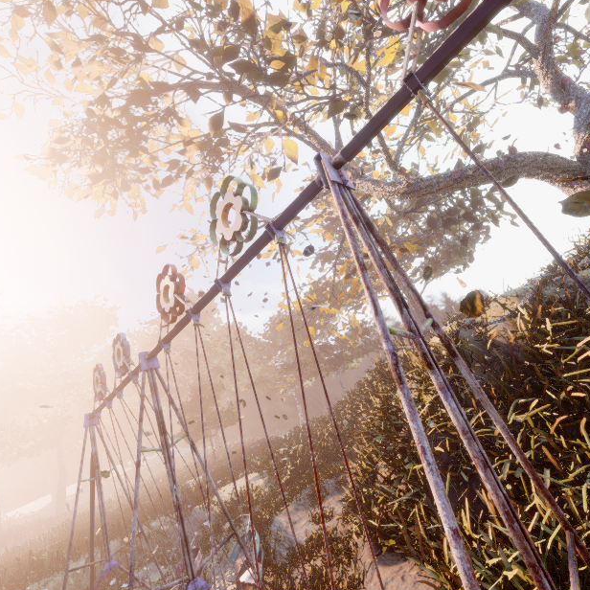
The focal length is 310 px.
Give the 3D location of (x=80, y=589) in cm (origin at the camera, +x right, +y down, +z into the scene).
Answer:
(-932, 1282, 1343)

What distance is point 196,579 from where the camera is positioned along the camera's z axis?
5687 mm

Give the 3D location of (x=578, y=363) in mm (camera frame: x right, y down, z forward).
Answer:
(6326, 1528, 6863)

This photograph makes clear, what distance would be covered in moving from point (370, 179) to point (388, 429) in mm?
11706

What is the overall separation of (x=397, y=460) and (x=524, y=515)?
306 cm

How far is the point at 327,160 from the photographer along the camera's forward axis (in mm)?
3246

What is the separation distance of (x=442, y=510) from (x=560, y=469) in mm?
5892

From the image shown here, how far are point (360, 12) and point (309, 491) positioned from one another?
16619 millimetres

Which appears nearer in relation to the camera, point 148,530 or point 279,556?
point 279,556

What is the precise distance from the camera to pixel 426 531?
7068mm

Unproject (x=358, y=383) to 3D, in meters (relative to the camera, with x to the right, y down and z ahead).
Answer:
(5.39, 7.49, 25.99)

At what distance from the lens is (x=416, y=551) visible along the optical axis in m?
6.78

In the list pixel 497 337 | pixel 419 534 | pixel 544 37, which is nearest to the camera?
pixel 419 534

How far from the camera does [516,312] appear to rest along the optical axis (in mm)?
9317

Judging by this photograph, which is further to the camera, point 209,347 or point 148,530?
point 209,347

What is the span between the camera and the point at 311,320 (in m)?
46.1

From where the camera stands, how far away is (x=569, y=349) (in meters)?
7.46

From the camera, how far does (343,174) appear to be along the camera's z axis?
322 centimetres

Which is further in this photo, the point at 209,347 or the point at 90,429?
the point at 209,347

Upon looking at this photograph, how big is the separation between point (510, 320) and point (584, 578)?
5555 mm

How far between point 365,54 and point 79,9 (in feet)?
36.4

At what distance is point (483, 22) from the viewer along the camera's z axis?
2324 mm

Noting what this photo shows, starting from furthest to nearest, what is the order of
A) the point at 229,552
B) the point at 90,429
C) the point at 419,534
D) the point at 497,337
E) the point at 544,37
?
the point at 544,37, the point at 229,552, the point at 90,429, the point at 497,337, the point at 419,534
